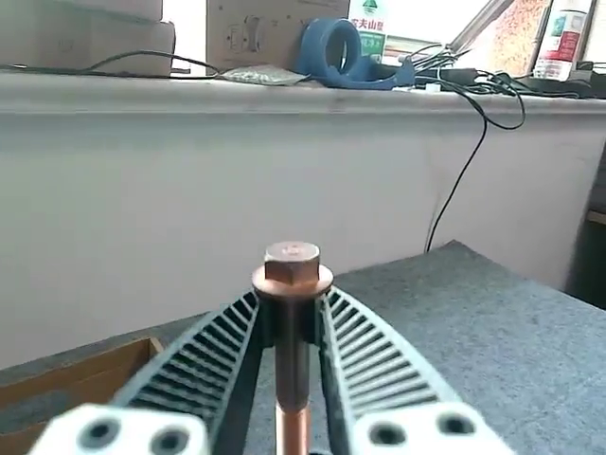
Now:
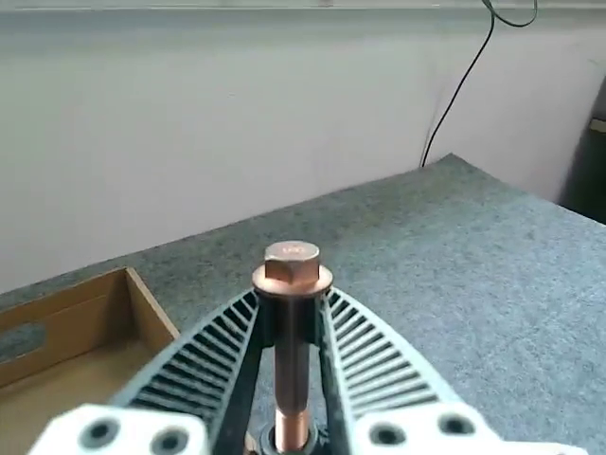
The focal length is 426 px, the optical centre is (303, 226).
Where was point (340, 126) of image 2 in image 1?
[349, 213]
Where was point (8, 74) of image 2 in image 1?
[63, 162]
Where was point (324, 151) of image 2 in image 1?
[333, 235]
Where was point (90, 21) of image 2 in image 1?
[137, 121]
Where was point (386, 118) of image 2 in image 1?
[391, 206]
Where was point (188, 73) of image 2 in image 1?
[216, 165]
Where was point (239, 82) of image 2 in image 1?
[259, 173]
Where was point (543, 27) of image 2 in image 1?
[533, 130]
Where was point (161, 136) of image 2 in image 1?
[187, 219]
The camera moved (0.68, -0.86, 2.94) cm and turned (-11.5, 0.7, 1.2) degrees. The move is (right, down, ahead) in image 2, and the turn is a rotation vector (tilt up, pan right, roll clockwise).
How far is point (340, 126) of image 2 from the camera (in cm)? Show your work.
Match in image 1: (349, 213)
Lens distortion: small
Corrected for the turn = (349, 213) rotated by (11.5, -0.7, -1.2) degrees = (344, 125)
Parallax in x = 344 - 340 = 4 px, too small to triangulate
Depth ≈ 53.6 cm
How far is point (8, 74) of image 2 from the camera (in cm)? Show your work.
Match in image 1: (63, 162)
Lens distortion: small
Corrected for the turn = (63, 162) rotated by (11.5, -0.7, -1.2) degrees = (41, 75)
Parallax in x = 41 - 8 = 33 px
Pixels from centre = 41 - 303 = -262 px
Depth = (focal length × move right - pixels from centre × move ahead) / parallax = (426 × 0.68 - (-262) × 2.94) / 33 = (289.68 - (-770.28)) / 33 = 1059.96 / 33 = 32.1 cm
